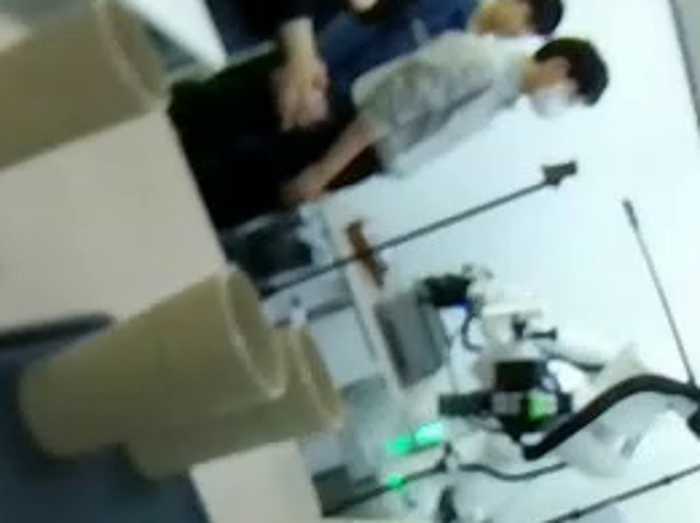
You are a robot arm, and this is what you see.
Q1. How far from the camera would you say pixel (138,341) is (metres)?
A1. That's 0.588m.

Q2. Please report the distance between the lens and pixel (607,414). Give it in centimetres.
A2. Depth: 108.3cm.

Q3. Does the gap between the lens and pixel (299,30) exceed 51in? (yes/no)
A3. Yes

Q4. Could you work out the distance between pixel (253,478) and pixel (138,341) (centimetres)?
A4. Looks like 46.1cm.

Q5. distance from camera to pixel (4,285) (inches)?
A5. Close to 25.8in.

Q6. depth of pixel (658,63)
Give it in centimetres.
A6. Pixel (658,63) sits about 370.0cm away.

